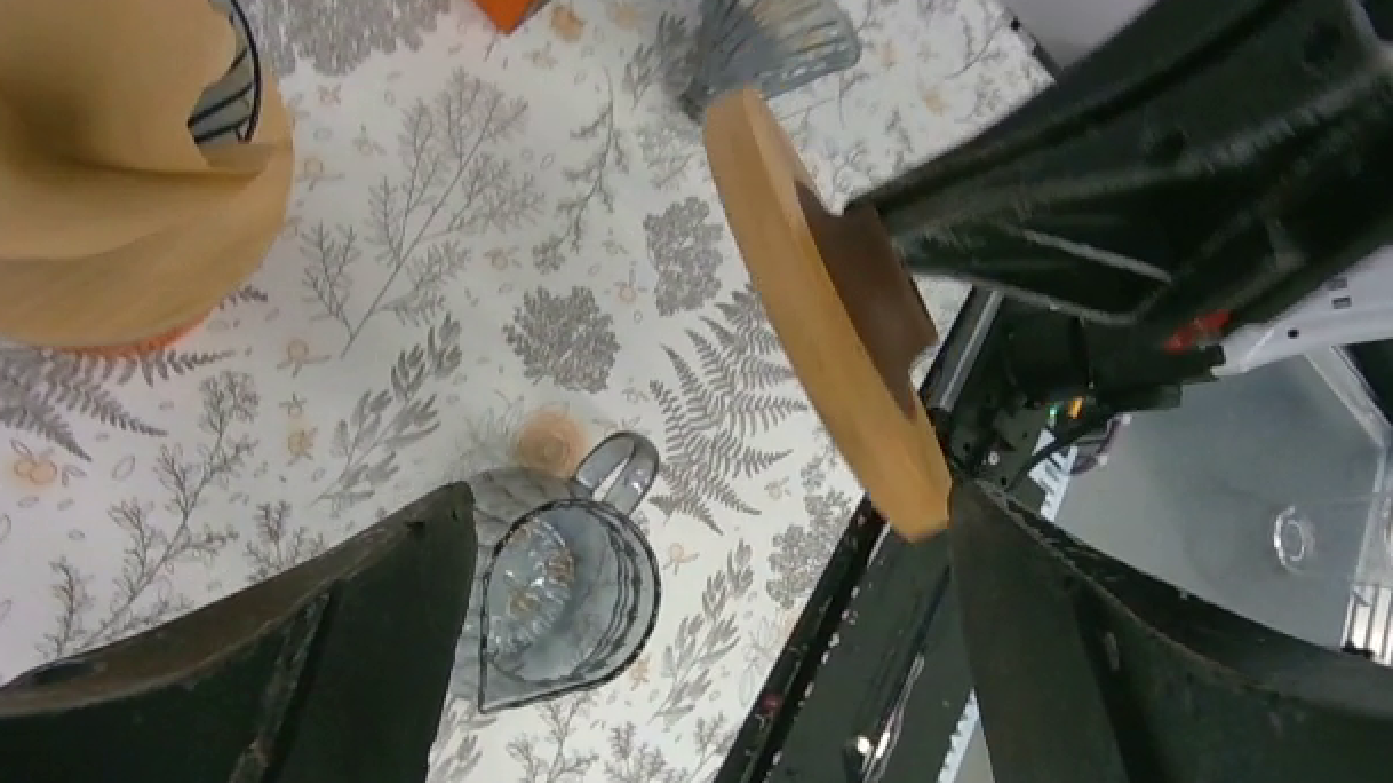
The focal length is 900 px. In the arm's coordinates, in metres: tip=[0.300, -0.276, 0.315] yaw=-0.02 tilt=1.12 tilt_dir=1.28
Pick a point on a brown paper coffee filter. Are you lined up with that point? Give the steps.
Brown paper coffee filter: at (154, 285)
Where the gripper would land, going straight down: (397, 534)
Offset right in the picture ≈ -0.095 m
Offset up in the picture ≈ 0.068 m
Picture right, in the arm's axes = (cos(yaw), sin(yaw)) = (cos(-0.02), sin(-0.02)) = (1.000, -0.020)
Picture up, in the arm's axes = (-sin(yaw), cos(yaw)) = (0.020, 1.000)
Move = offset right * picture right + offset up * picture up = -0.095 * (1.000, -0.020) + 0.068 * (0.020, 1.000) = (-0.094, 0.070) m
Target = tip + move = (0.300, -0.276) + (-0.094, 0.070) = (0.206, -0.206) m
Distance to move = sqrt((-0.094)^2 + 0.070^2) = 0.117 m
Lined up (within 0.02 m)? 0.117 >= 0.02, so no
